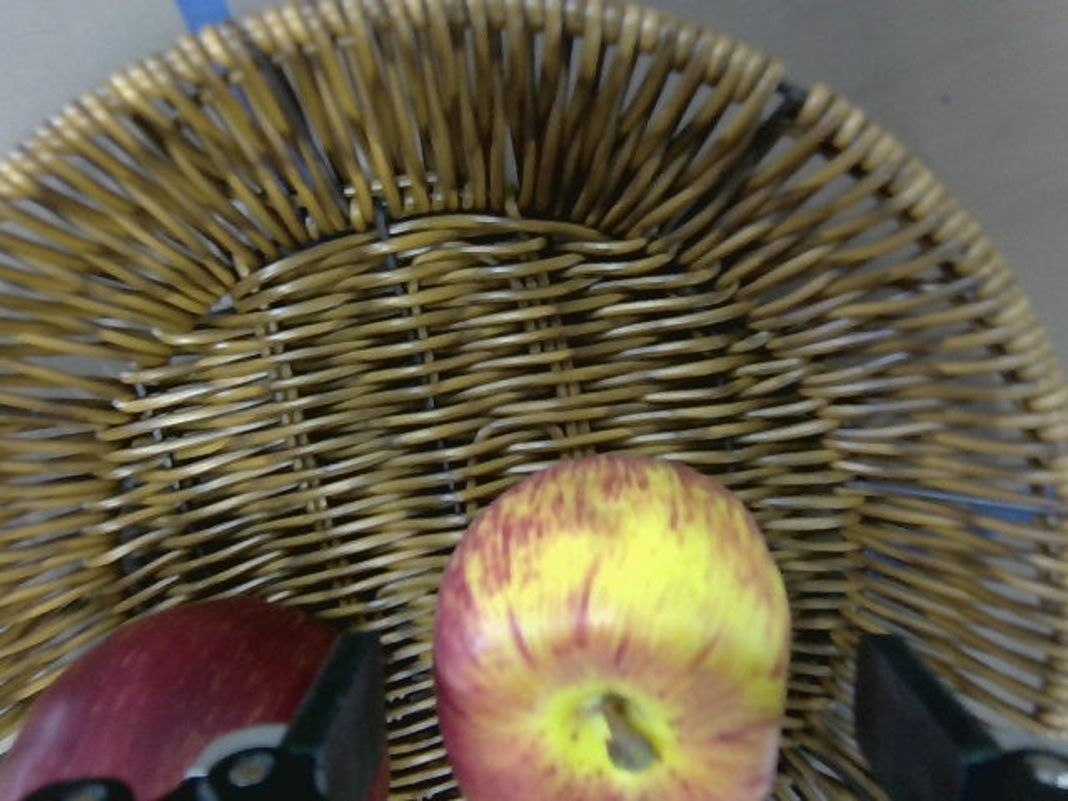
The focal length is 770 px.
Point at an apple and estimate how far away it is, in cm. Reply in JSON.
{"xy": [613, 618], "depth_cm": 11.6}
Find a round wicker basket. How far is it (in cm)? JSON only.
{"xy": [354, 262], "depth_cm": 16.3}
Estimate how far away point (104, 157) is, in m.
0.142
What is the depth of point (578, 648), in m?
0.117
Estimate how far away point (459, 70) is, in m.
0.143
